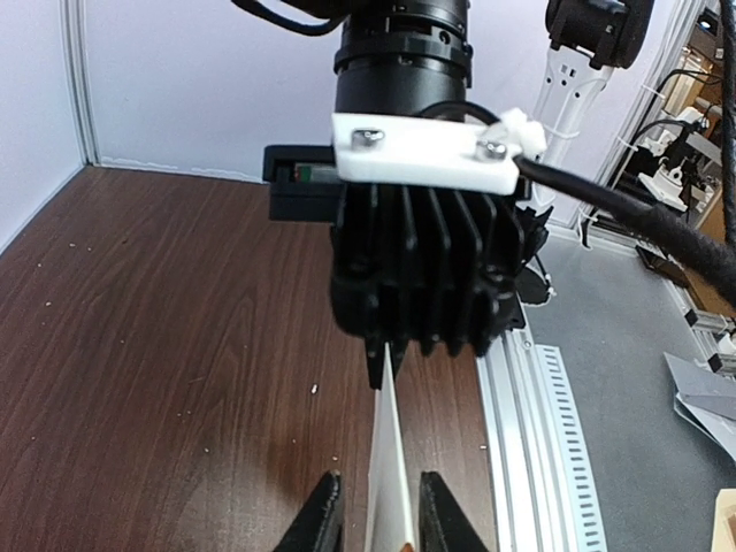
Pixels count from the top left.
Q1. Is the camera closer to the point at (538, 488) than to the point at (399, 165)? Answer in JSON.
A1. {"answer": false}

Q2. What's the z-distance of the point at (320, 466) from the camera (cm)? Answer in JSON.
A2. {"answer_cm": 32.5}

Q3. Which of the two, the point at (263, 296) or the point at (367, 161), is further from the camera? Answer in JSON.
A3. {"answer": "point at (263, 296)"}

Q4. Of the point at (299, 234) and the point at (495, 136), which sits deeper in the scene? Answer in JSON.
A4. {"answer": "point at (299, 234)"}

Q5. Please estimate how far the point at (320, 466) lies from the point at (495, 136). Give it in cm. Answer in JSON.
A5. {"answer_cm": 32.3}

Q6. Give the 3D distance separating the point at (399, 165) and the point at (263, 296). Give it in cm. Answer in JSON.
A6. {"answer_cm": 41.0}

